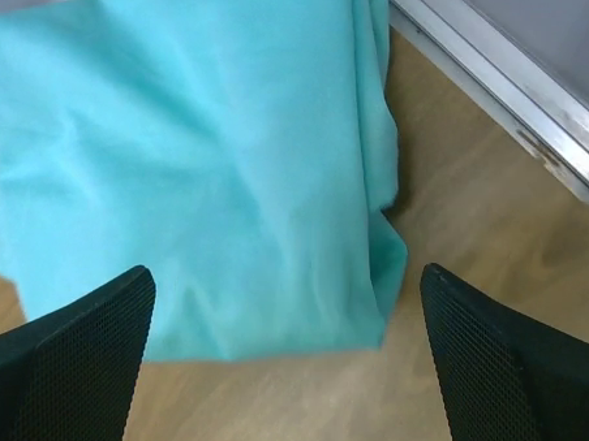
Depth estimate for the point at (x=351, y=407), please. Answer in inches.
Somewhere near 9.8 in.
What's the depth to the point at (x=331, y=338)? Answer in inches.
That's 7.9 in.
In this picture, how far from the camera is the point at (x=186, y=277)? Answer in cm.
24.3 cm.
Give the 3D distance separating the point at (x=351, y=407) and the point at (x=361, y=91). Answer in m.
Looks like 0.150 m.
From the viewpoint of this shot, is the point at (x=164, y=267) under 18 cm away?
No
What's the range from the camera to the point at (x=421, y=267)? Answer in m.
Approximately 0.239 m.
